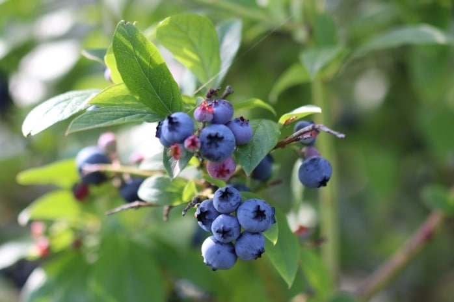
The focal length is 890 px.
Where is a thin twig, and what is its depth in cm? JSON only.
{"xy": [307, 134], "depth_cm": 32.2}
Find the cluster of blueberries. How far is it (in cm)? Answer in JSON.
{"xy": [207, 136], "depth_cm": 30.7}
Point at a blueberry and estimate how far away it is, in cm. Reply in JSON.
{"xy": [255, 215], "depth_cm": 31.0}
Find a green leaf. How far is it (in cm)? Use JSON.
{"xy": [145, 71], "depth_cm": 33.3}
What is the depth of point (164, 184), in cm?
35.4
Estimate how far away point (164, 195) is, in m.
0.352
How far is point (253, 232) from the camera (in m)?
0.314
